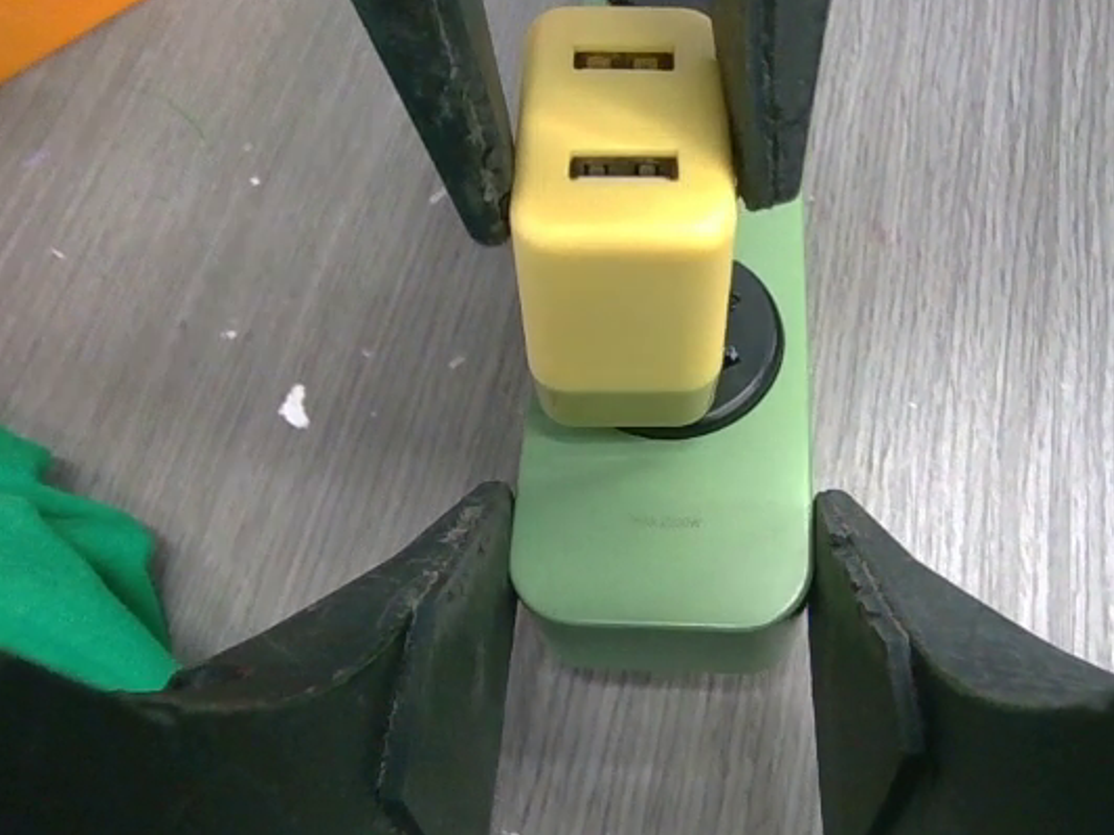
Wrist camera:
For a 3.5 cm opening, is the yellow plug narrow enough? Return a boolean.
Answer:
True
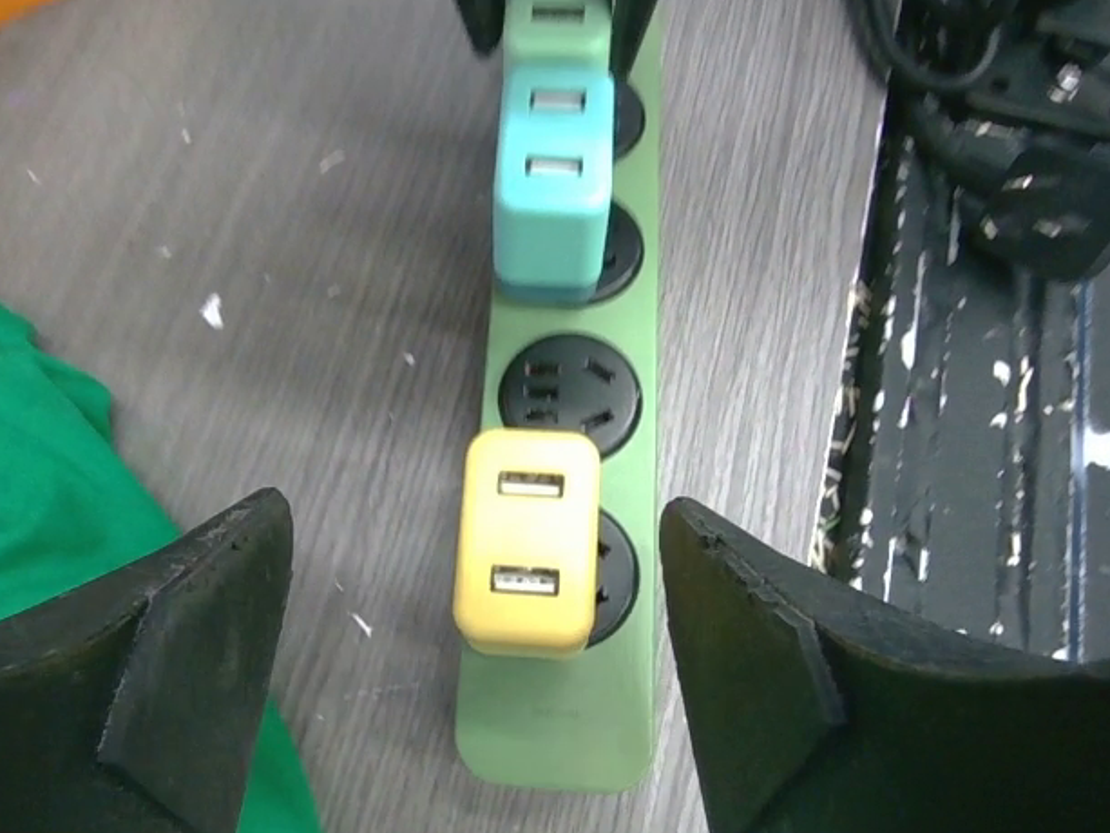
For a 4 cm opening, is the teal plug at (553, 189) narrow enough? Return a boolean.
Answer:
True
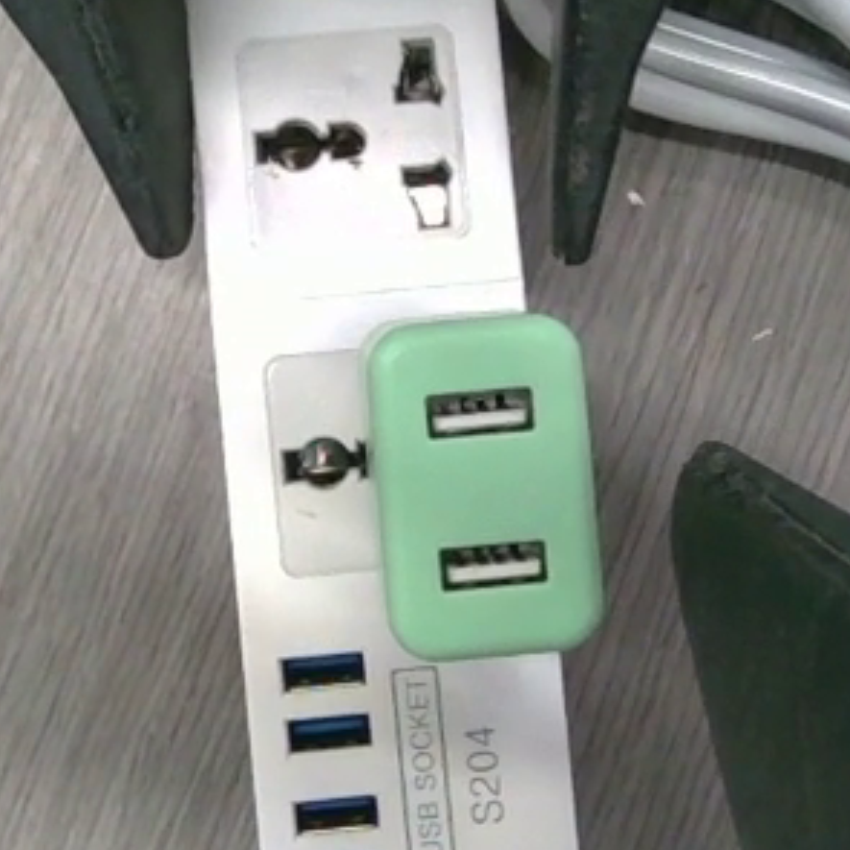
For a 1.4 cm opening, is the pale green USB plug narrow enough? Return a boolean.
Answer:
False
